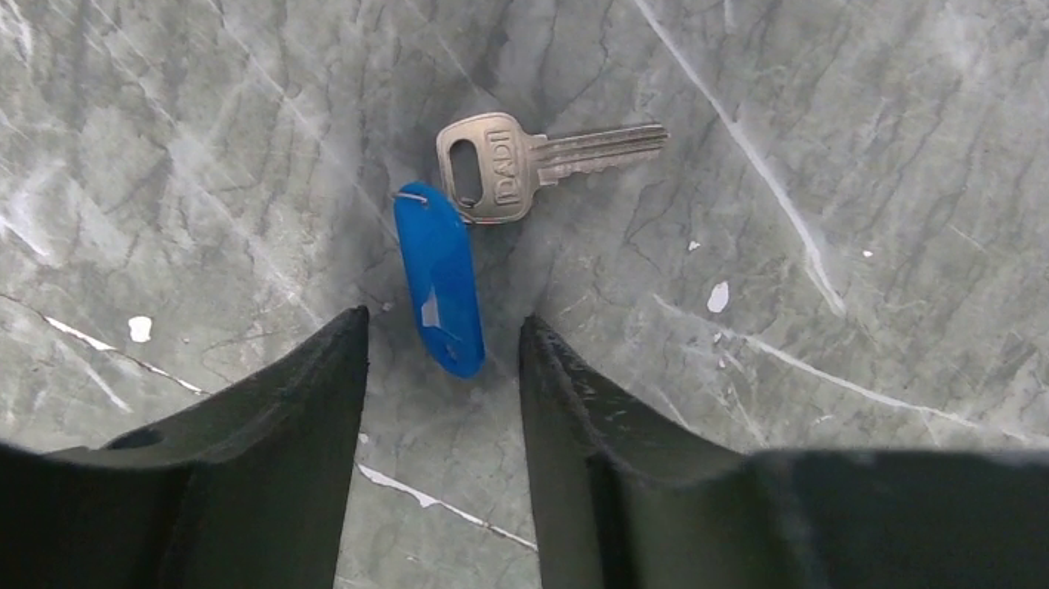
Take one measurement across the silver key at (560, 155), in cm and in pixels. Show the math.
True size ≈ 5.3 cm
Edge pixels: (442, 177), (668, 136)
Size in pixels = √((668 − 442)² + (177 − 136)²) = 230 px
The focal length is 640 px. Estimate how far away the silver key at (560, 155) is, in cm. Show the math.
Depth = focal length × true size ÷ size in pixels = 640 × 5.3 ÷ 230 = 14.7 cm
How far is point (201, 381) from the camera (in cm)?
15.9
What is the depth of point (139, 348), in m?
0.157
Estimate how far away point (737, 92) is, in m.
0.146
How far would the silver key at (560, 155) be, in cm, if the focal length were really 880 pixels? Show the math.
Depth = focal length × true size ÷ size in pixels = 880 × 5.3 ÷ 230 = 20.3 cm
